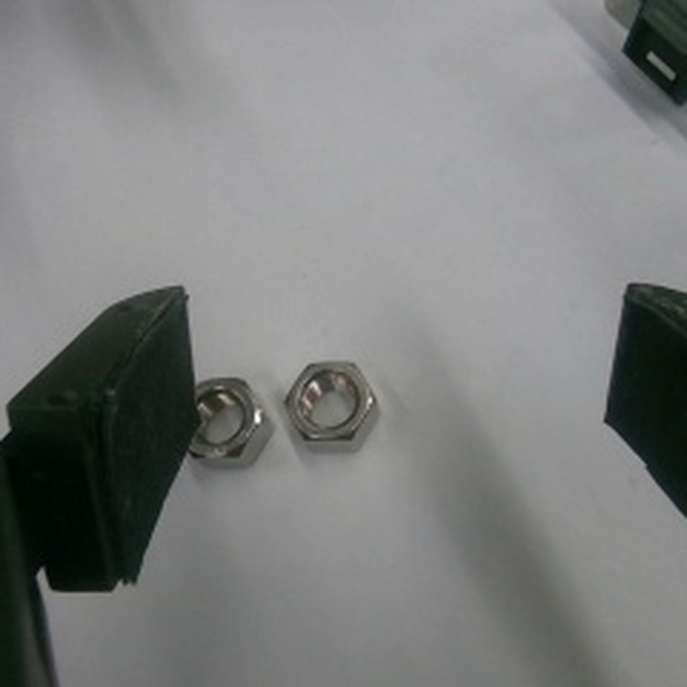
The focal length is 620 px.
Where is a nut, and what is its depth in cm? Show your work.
Position in the image: (327, 379)
Opposite edges: (287, 406), (376, 406)
Apparent span = 376 - 287 = 89 px
Real span ≈ 2.2 cm
Depth = focal length · real span / apparent span = 620 · 2.2 / 89 = 15.3 cm
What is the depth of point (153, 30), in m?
0.236
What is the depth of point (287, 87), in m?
0.215
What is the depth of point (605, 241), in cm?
17.6
